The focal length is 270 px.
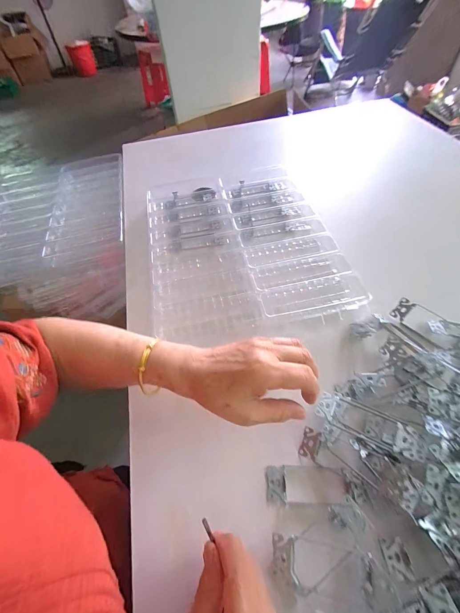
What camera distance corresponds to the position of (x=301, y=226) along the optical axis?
549 millimetres

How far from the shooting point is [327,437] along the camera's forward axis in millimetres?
319

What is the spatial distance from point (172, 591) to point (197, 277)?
407 millimetres

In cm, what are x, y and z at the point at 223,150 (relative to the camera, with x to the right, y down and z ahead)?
(-2.1, -49.6, 86.4)

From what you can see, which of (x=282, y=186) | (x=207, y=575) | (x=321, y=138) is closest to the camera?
(x=207, y=575)

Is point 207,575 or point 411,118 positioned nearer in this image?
point 207,575

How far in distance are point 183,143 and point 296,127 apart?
0.362 m

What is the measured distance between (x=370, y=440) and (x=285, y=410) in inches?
4.82

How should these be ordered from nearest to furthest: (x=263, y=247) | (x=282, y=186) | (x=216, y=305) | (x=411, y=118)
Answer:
(x=216, y=305)
(x=263, y=247)
(x=282, y=186)
(x=411, y=118)

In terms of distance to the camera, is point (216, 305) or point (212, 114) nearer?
point (216, 305)

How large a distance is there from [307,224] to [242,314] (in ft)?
0.808

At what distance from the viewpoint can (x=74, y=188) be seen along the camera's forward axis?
2.521 feet

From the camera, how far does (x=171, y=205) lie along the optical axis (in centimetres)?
62.1

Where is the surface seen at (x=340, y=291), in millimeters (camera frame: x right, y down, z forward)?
(185, -26, 454)

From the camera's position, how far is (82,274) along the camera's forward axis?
0.660 metres

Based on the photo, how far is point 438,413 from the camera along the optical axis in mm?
310

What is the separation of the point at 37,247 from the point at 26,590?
60.8cm

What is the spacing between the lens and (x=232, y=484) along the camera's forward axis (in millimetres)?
324

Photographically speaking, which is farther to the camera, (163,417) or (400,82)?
(400,82)

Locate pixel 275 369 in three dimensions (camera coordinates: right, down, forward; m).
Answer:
(0.043, 0.059, 0.256)

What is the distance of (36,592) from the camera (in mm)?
164

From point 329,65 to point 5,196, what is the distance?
253.6 centimetres

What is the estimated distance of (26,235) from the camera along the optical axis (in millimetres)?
633
